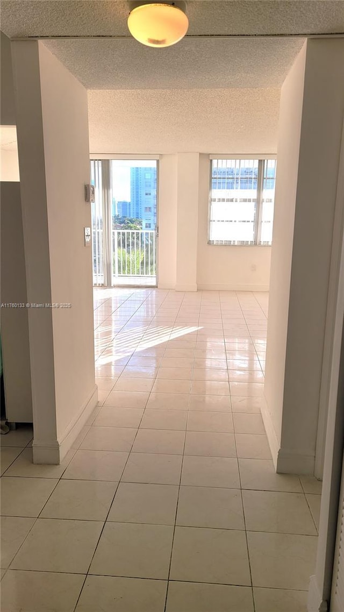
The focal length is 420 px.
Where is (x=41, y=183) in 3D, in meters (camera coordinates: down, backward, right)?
(-0.60, -2.05, -0.64)

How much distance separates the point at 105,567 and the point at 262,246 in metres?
6.66

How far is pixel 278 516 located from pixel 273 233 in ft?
5.42

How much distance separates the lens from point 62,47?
205 cm

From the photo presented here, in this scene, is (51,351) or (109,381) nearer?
(51,351)

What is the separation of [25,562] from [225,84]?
2.68m

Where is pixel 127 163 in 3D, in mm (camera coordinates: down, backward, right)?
(-2618, -7742, -826)

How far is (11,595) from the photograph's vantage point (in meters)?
1.48

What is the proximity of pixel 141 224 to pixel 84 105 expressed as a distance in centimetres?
534

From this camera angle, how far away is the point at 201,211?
7664mm

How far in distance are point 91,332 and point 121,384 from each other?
661 mm

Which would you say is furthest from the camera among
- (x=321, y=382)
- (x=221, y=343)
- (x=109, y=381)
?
(x=221, y=343)

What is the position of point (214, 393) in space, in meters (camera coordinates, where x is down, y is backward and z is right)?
(0.68, -3.25, 0.33)

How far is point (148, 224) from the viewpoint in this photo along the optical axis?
8.02 metres

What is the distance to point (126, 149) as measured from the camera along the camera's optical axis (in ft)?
22.8

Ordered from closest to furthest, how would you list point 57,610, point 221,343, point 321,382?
point 57,610 < point 321,382 < point 221,343

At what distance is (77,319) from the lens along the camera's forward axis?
103 inches

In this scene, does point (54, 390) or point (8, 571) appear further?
point (54, 390)

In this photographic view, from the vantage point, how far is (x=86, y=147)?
2.77 m

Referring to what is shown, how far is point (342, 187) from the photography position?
75.3 inches

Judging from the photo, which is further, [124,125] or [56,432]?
[124,125]

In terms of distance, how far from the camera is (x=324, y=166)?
6.49 ft

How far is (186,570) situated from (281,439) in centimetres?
87
